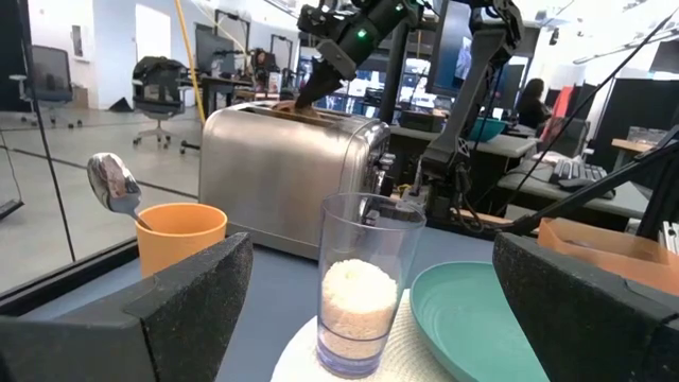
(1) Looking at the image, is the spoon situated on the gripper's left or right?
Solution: left
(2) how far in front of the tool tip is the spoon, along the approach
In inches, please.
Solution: 6.7
